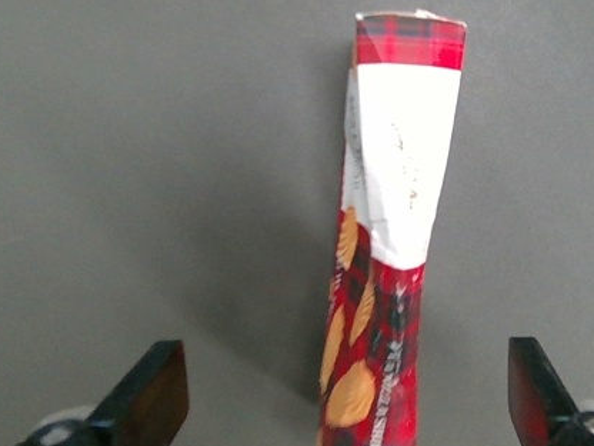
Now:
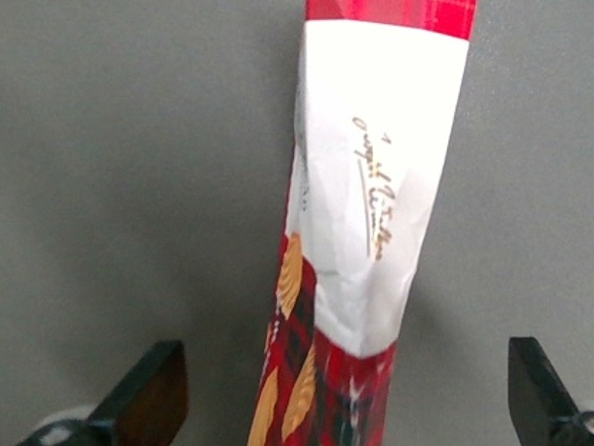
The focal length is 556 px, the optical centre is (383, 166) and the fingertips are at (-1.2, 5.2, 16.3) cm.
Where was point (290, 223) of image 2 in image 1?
[346, 200]
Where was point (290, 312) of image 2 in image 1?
[349, 264]
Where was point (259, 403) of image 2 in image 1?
[330, 331]
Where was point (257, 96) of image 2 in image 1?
[315, 109]
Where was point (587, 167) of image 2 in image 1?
[570, 149]
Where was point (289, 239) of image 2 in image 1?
[345, 212]
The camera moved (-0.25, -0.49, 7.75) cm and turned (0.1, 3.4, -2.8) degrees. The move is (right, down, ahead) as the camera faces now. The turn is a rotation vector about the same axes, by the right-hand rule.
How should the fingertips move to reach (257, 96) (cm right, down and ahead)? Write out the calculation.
Match in image 1: (315, 109)
Lens distortion: small
With the camera's turn undone = (315, 109) rotated by (-0.1, -3.4, 2.8) degrees = (284, 105)
Shift in x = 284 - 257 = 27 px
Pixels from centre = 284 - 383 = -99 px
Depth = (focal length * move right - pixels from centre * move ahead) / shift = (556 * (-0.25) - (-99) * 7.75) / 27 = (-139 - (-767.25)) / 27 = 628.25 / 27 = 23.3 cm
Right of the camera = (x - centre x) * depth / focal length = (257 - 383) * 23.3 / 556 = -5.3 cm
Down from the camera = (y - centre y) * depth / focal length = (96 - 166) * 23.3 / 556 = -2.9 cm
From the fingertips = (right, down, depth) - fingertips = (-5.3, -2.9, 23.3) - (-1.2, 5.2, 16.3) = (-4.1, -8.1, 7.0) cm
Between the fingers? no
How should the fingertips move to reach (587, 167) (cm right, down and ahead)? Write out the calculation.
Match in image 1: (570, 149)
Lens distortion: small
With the camera's turn undone = (570, 149) rotated by (-0.1, -3.4, 2.8) degrees = (535, 158)
Shift in x = 535 - 587 = -52 px
Pixels from centre = 535 - 383 = 152 px
Depth = (focal length * move right - pixels from centre * move ahead) / shift = (556 * (-0.25) - 152 * 7.75) / (-52) = (-139 - 1178) / (-52) = -1317 / (-52) = 25.3 cm
Right of the camera = (x - centre x) * depth / focal length = (587 - 383) * 25.3 / 556 = 9.3 cm
Down from the camera = (y - centre y) * depth / focal length = (167 - 166) * 25.3 / 556 = 0.0 cm
From the fingertips = (right, down, depth) - fingertips = (9.3, 0.0, 25.3) - (-1.2, 5.2, 16.3) = (10.5, -5.2, 9.0) cm
Between the fingers? no
